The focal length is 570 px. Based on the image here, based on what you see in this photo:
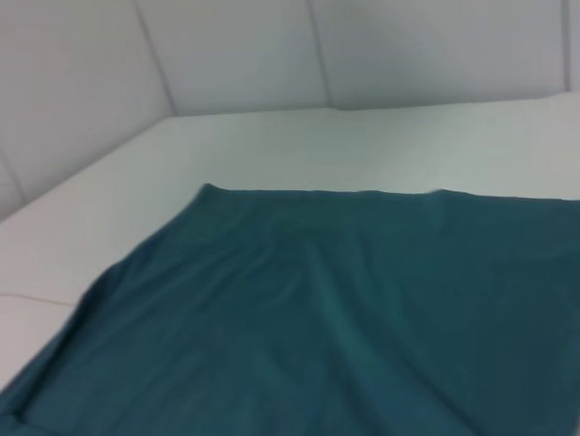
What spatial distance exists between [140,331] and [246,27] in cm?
65.6

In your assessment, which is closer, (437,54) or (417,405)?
(417,405)

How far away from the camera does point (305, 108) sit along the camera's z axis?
3.486 ft

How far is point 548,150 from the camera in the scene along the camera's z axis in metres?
0.70

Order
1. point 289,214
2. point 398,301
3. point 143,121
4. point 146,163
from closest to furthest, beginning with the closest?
point 398,301, point 289,214, point 146,163, point 143,121

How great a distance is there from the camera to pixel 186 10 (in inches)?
42.42

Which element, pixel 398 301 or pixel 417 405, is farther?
pixel 398 301

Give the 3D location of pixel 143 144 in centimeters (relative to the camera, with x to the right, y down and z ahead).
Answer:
(-28.4, -14.2, 111.3)

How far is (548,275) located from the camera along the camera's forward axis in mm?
491

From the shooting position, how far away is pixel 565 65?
2.650 feet

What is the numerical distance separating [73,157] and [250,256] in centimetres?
57.8

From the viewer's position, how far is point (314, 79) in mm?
1019

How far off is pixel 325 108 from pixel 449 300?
0.61 metres

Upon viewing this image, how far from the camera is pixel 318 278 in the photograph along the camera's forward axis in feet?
1.86

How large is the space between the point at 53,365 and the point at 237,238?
240 millimetres

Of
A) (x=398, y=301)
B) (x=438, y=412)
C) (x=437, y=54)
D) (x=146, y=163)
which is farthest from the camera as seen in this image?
(x=146, y=163)

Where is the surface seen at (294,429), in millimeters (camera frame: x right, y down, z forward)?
(3, 152, 410)

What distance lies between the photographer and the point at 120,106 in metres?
1.14

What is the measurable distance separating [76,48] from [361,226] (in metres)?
0.69

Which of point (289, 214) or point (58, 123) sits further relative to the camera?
point (58, 123)

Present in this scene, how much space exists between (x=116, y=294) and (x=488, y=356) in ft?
1.30

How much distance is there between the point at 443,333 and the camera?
0.46 m

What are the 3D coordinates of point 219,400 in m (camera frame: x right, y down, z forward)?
(-0.056, 0.145, 0.455)
